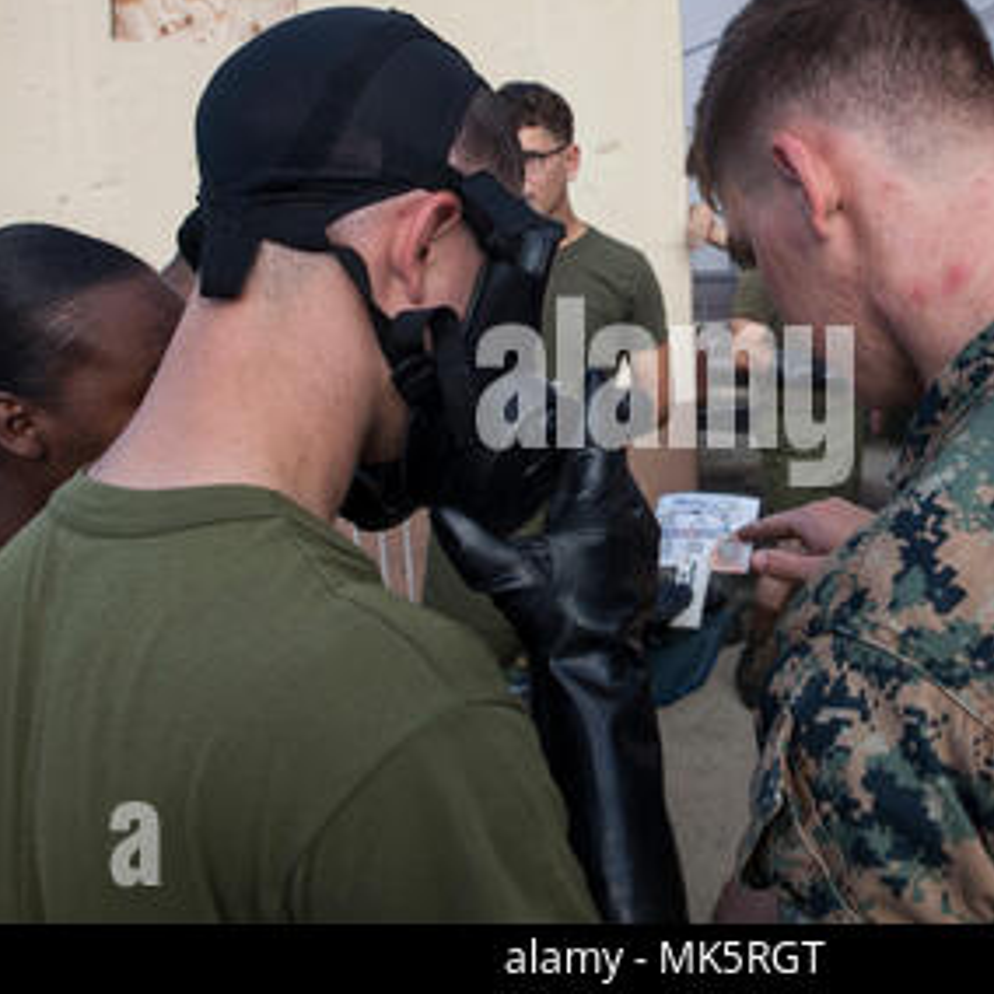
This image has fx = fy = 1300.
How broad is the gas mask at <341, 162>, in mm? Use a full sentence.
The real width of the gas mask at <341, 162> is roughly 184 millimetres.
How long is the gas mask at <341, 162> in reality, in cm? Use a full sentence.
In real life, the gas mask at <341, 162> is about 32.9 centimetres long.
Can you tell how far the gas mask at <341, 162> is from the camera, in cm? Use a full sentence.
From the viewpoint of this photo, the gas mask at <341, 162> is 75.8 centimetres away.
